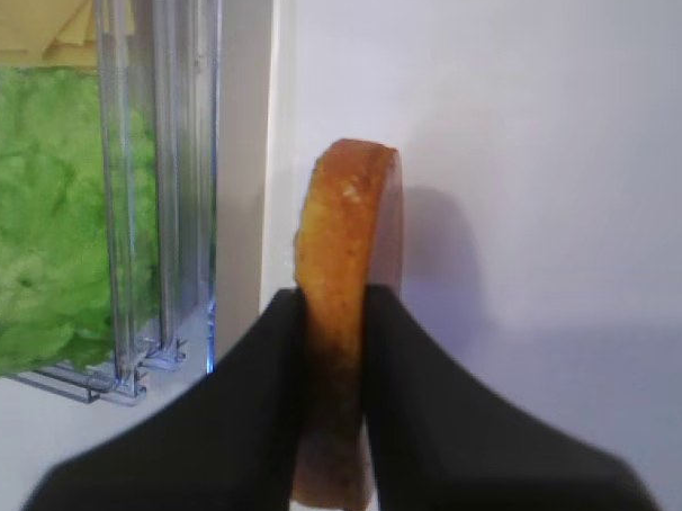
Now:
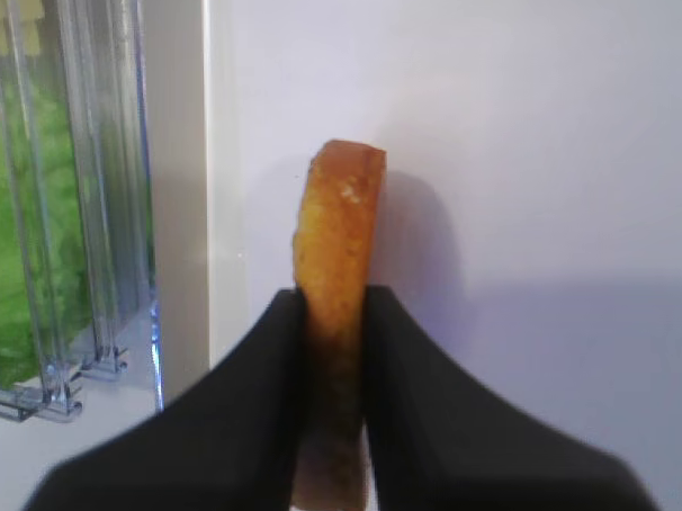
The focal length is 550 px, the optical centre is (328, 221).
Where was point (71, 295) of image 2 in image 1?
[143, 286]
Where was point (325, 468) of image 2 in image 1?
moved
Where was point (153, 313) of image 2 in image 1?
[210, 310]
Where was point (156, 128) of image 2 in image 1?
[226, 138]
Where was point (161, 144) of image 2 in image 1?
[229, 153]
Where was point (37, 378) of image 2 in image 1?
[108, 362]
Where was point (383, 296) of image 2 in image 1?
on the gripper
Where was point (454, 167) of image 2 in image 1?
[502, 183]
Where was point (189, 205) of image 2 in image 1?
[249, 210]
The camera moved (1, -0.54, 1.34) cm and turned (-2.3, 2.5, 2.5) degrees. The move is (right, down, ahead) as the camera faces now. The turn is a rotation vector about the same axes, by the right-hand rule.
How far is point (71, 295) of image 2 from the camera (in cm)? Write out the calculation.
Same point in image 1: (143, 286)
Lens distortion: small
With the camera's turn undone = (143, 286) rotated by (2.3, -2.5, -2.5) degrees = (119, 273)
Shift in x = 119 − 71 = 48 px
Pixels from centre = 119 − 328 = -209 px
Depth = (focal length × move right − pixels from centre × move ahead) / shift = (550 × 1 − (-209) × 1.34) / 48 = (550 − (-280.06)) / 48 = 830.06 / 48 = 17.3 cm
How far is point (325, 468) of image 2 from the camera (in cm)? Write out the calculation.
Same point in image 1: it moved, so can't triangulate
Estimated depth ≈ 11.5 cm
